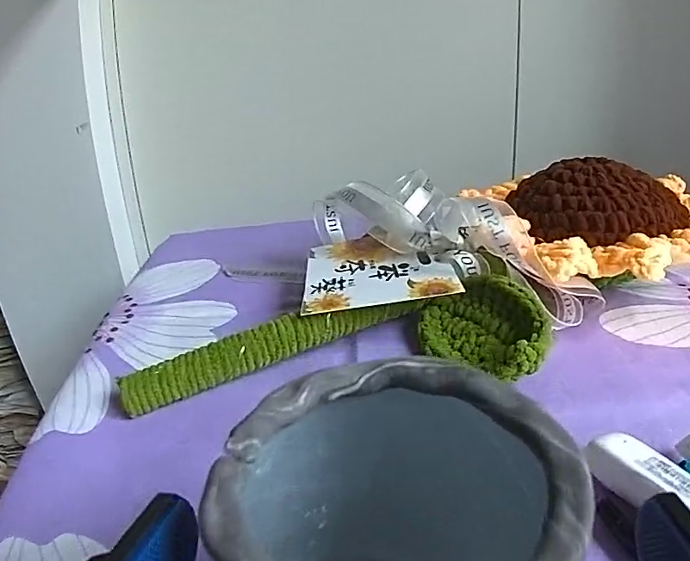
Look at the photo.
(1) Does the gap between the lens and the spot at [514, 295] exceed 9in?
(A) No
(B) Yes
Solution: B
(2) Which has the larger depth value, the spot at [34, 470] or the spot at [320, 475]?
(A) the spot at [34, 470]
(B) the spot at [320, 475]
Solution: A
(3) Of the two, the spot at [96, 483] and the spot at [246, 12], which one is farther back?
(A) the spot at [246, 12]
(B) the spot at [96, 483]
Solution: A
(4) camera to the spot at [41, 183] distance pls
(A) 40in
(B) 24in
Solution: B
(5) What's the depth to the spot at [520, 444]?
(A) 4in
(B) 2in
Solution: A
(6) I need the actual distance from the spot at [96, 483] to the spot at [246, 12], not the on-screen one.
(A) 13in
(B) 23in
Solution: B
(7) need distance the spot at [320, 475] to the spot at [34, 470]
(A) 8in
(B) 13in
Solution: A
